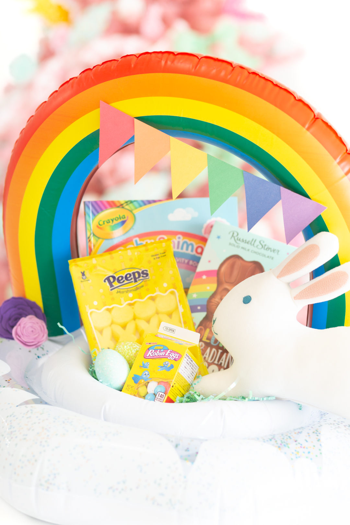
1. Please check if the yellow peeps bag at (129,294)'s width goes beyond 80 mm.
(A) Yes (B) No
A
2. How far off is the yellow peeps bag at (129,294) from whoever took this picture?
(A) 344 mm (B) 630 mm (C) 1154 mm
B
